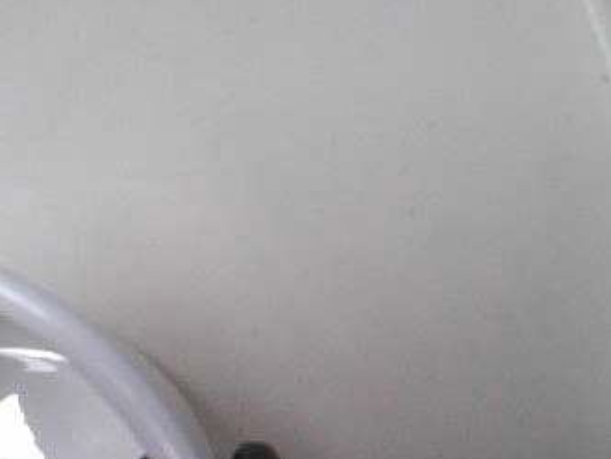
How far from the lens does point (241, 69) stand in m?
0.194

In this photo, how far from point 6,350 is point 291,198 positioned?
66 millimetres

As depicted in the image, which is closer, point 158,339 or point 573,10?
point 158,339

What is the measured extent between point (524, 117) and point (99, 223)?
0.305 feet

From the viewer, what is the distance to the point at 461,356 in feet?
0.623

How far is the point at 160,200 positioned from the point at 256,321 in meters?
0.032

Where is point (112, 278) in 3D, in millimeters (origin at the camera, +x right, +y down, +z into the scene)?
(-40, 10, 183)

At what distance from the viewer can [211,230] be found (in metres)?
0.187

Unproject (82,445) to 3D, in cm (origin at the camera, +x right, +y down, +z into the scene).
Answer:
(-4.2, 4.0, 16.5)

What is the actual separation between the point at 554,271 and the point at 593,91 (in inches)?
1.57

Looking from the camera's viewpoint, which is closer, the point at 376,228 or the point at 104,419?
the point at 104,419

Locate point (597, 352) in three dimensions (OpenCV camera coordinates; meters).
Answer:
(0.059, 0.026, 0.194)

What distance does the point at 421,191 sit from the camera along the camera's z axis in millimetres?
195

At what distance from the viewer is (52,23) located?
0.626 ft

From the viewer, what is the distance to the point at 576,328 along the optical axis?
194 mm

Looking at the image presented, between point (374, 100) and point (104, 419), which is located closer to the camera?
point (104, 419)

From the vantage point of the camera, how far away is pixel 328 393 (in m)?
0.185

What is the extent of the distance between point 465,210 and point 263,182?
0.043m

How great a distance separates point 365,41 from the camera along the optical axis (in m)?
0.199

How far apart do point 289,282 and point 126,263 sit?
3.4 cm

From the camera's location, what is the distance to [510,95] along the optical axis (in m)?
0.201
